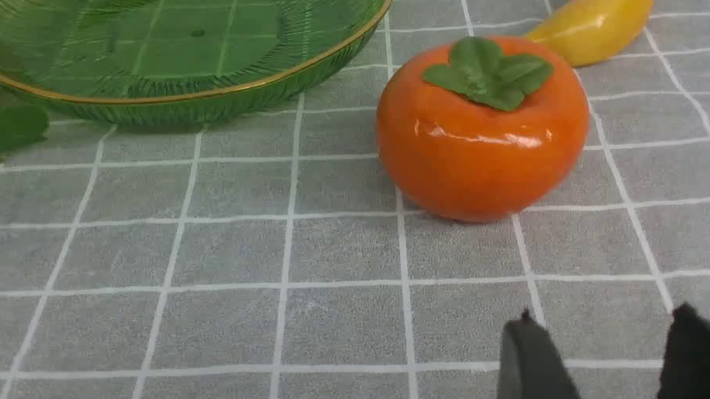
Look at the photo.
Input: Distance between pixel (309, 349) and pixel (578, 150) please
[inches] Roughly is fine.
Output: 5
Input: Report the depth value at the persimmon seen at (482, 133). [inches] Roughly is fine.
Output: 10
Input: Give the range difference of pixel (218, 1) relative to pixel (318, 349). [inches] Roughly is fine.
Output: 8
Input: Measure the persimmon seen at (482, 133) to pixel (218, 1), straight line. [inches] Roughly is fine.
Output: 10
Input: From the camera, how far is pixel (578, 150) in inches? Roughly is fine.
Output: 11
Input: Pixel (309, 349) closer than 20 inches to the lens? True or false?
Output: True.
